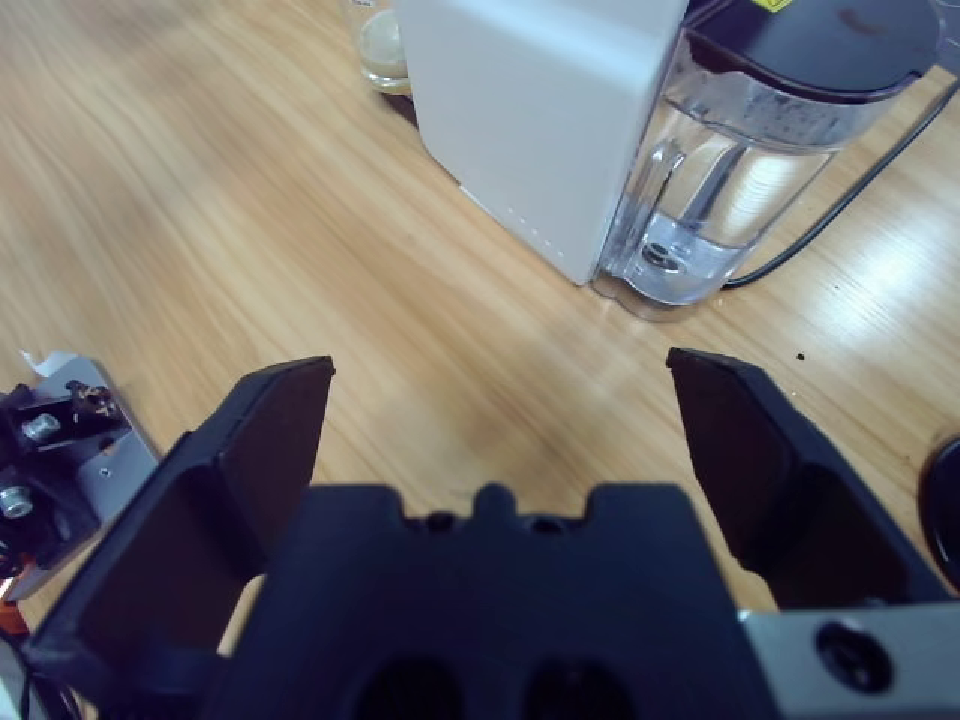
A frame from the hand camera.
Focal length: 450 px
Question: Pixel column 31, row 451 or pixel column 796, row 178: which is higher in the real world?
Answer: Pixel column 796, row 178.

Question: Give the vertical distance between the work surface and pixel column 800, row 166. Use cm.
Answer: About 13.4 centimeters.

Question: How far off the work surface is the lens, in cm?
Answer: About 26.5 centimeters.

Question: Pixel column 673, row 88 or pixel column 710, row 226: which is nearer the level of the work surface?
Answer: Pixel column 710, row 226.

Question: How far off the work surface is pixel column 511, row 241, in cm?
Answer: About 0.0 centimeters.

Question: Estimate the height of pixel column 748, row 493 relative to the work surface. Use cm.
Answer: About 17.7 centimeters.

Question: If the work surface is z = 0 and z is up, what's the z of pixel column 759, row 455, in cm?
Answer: About 18.2 centimeters.

